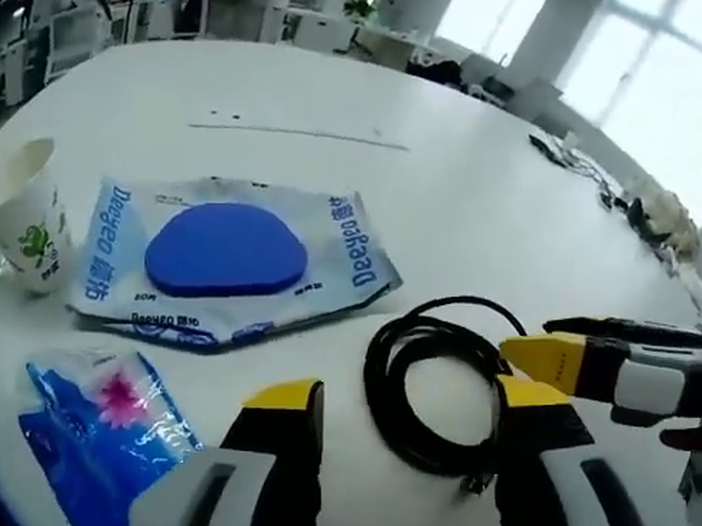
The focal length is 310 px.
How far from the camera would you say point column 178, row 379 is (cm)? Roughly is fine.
14 centimeters.

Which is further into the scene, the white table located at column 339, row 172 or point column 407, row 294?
The white table located at column 339, row 172.

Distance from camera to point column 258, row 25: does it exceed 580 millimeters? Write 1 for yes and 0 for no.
1

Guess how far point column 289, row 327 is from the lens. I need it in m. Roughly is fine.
0.18 meters.

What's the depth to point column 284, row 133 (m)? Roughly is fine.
0.34 meters.

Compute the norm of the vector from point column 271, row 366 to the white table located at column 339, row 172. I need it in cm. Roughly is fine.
22 centimeters.

